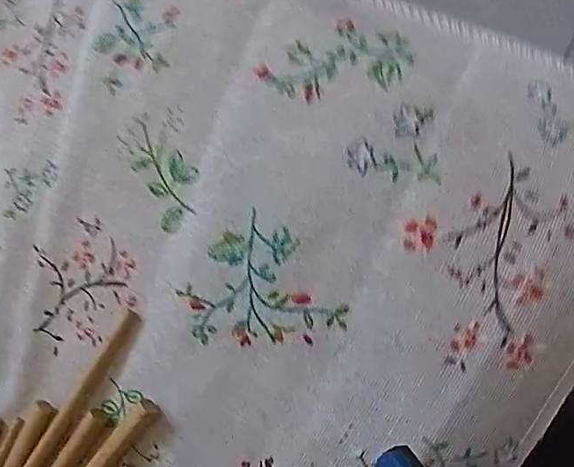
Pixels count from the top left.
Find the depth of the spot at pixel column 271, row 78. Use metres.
About 0.180 meters.
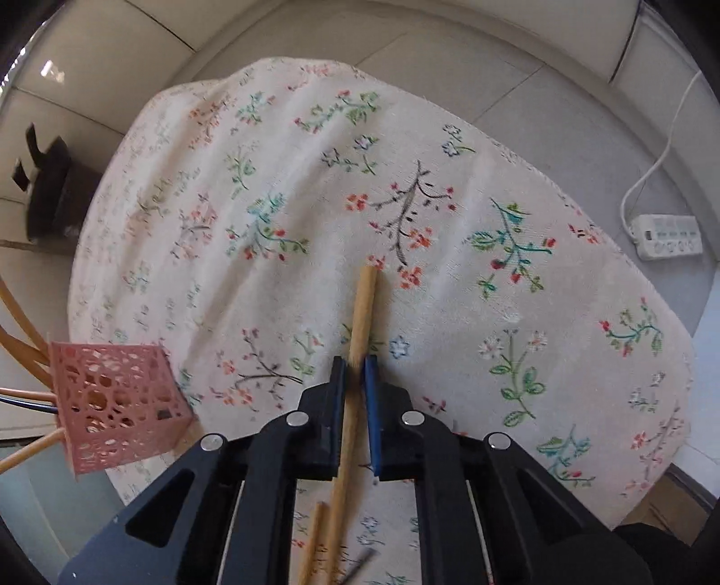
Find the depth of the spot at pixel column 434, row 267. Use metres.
About 0.116 meters.
